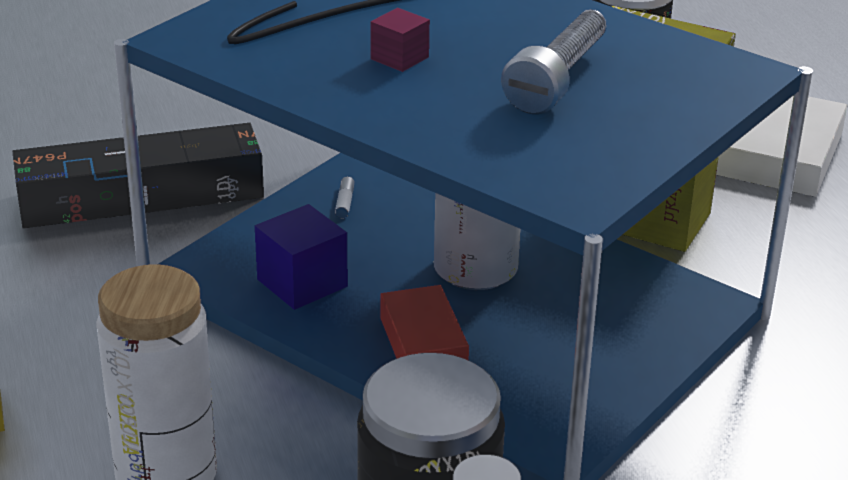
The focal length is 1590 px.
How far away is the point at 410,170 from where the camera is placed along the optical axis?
0.913m

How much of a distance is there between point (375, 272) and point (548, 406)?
0.611ft

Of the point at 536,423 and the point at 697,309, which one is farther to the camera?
the point at 697,309

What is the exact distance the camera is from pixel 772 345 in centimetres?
109.4

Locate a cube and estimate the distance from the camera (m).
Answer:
(301, 256), 1.077 m

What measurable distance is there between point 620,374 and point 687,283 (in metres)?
0.120

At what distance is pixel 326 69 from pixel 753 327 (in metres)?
0.355

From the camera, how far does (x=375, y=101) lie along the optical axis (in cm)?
96.9

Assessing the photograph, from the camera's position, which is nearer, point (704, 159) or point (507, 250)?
point (704, 159)

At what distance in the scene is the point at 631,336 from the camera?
107.8cm

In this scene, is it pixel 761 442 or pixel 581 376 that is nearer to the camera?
pixel 581 376

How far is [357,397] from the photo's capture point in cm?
103.9

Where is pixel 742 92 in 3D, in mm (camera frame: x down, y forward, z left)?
(-92, 987, -198)

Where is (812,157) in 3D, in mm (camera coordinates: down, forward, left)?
(-65, 1251, -306)

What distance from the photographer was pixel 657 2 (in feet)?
4.162

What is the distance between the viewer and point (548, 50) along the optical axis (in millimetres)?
948

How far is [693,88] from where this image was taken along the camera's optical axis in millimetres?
990

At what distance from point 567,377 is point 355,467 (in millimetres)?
156
